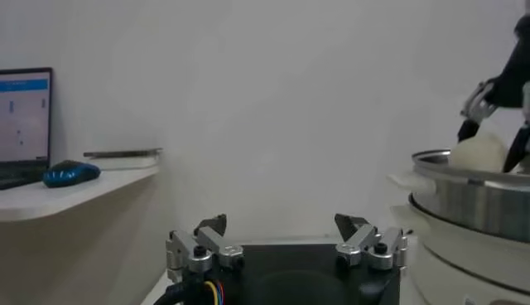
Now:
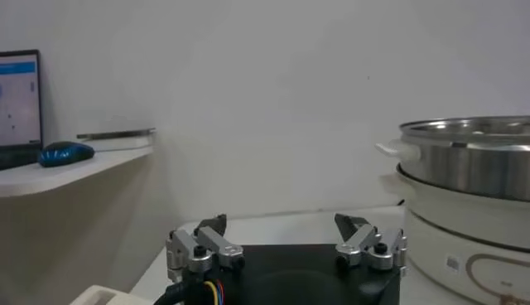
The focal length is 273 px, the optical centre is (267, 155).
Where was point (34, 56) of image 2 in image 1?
[47, 74]
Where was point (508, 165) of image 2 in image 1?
[529, 207]
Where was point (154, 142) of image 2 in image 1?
[160, 162]
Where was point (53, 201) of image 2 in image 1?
[55, 218]
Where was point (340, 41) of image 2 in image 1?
[350, 67]
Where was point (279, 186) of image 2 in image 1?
[285, 210]
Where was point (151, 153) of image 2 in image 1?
[157, 173]
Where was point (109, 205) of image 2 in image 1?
[112, 223]
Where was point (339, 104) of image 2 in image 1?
[348, 129]
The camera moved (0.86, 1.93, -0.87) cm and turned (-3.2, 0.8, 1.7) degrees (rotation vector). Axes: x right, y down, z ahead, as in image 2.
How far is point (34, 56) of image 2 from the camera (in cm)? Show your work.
Same point in image 1: (47, 74)
Lens distortion: small
With the camera's turn undone = (47, 74) rotated by (3.2, -0.8, -1.7) degrees = (34, 63)
Shift in y = 63 − 56 = 7 px, too small to triangulate
Estimated depth ≈ 64.1 cm
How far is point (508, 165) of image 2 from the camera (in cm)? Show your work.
Same point in image 1: (529, 207)
Lens distortion: small
With the camera's turn undone = (529, 207) rotated by (3.2, -0.8, -1.7) degrees = (521, 183)
Shift in y = 183 − 165 = 18 px
Pixels from centre = 183 − 155 = 28 px
Depth = (focal length × move down − pixels from centre × move ahead) / shift = (273 × 1.93 − 28 × (-0.87)) / 18 = (526.89 − (-24.36)) / 18 = 551.25 / 18 = 30.6 cm
